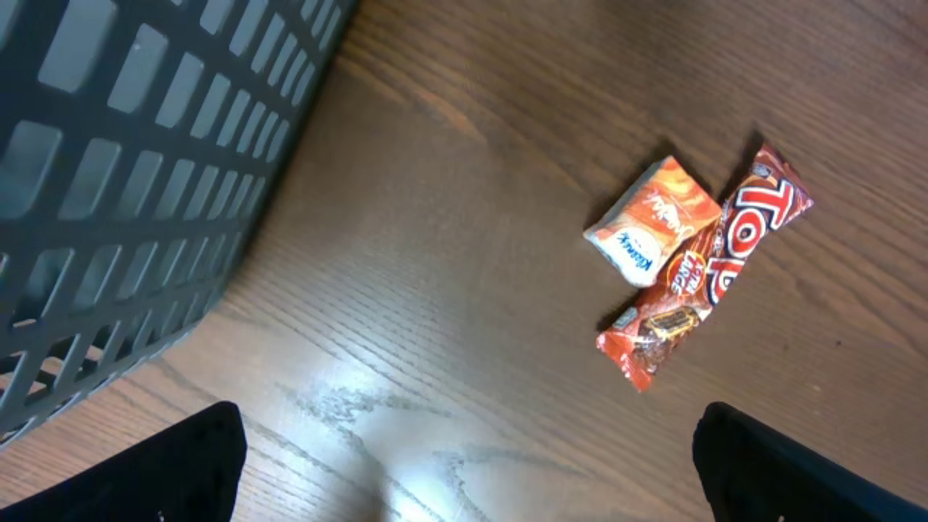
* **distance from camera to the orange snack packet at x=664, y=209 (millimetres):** 298
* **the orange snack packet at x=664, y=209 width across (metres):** 0.048
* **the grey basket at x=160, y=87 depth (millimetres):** 151
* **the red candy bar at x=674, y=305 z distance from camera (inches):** 12.3
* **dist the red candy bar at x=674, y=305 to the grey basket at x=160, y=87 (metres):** 0.299
